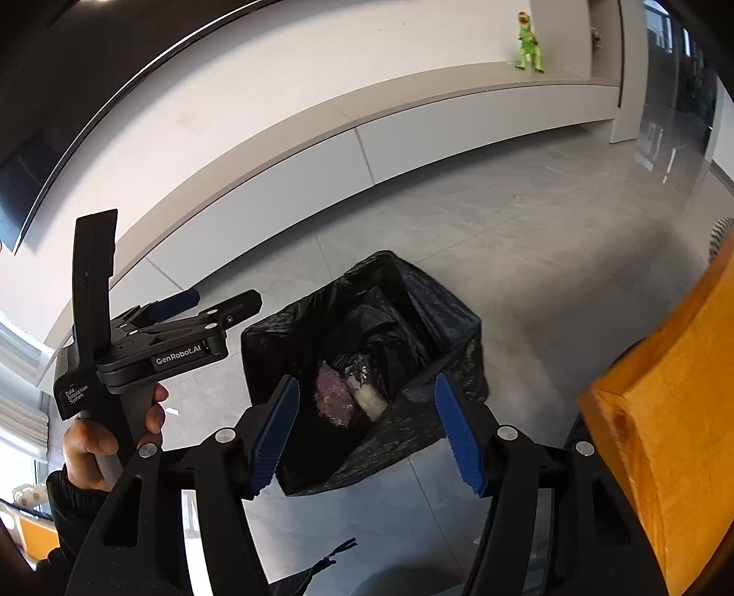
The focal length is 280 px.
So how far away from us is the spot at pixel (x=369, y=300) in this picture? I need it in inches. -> 21.9 inches
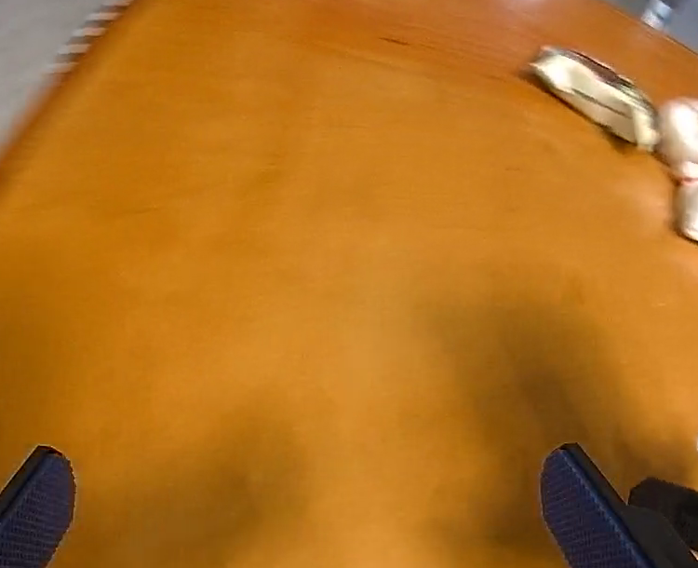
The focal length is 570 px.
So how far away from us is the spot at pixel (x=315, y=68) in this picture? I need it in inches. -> 11.8 inches
